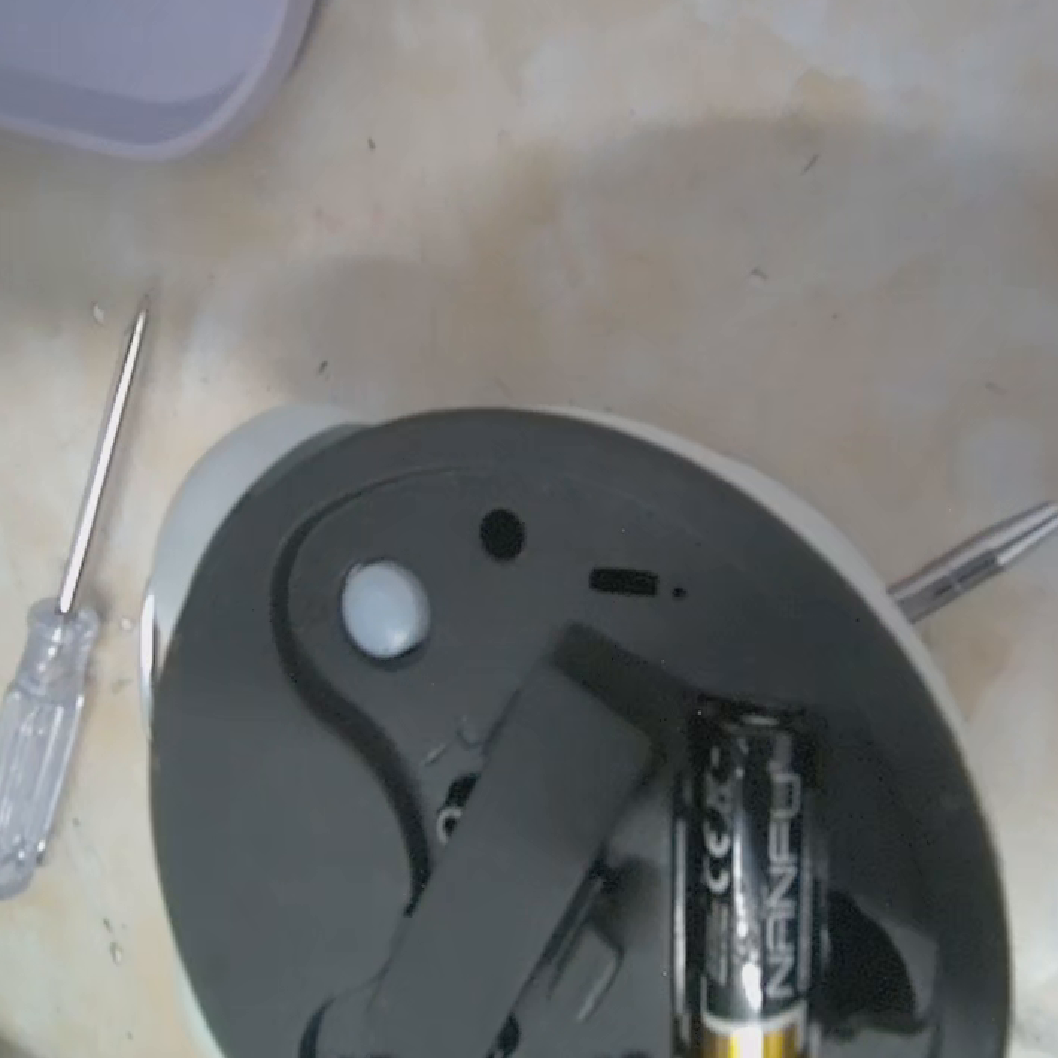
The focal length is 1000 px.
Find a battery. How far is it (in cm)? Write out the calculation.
Pixel: (752, 911)
Edges: (673, 937), (825, 937)
Size in pixels = 825 - 673 = 152 px
Real size ≈ 1.7 cm
Distance = focal length · real size / size in pixels = 1000 · 1.7 / 152 = 11.2 cm
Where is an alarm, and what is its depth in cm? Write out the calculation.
Pixel: (261, 864)
Edges: (152, 834), (1007, 916)
Size in pixels = √((1007 - 152)² + (916 - 834)²) = 859 px
Real size ≈ 11.1 cm
Distance = focal length · real size / size in pixels = 1000 · 11.1 / 859 = 12.9 cm
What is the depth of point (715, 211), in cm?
15.6
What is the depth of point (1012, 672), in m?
0.148
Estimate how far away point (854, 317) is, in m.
0.150
